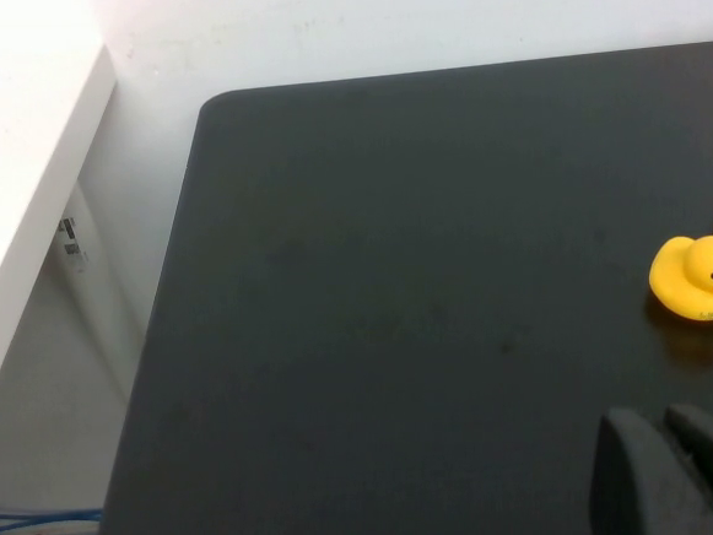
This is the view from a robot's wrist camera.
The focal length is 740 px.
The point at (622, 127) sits 54cm from the camera.
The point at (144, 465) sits 35cm from the camera.
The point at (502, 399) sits 36cm from the camera.
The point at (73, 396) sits 83cm from the camera.
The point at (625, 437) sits 10cm from the camera.
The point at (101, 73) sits 63cm from the camera.
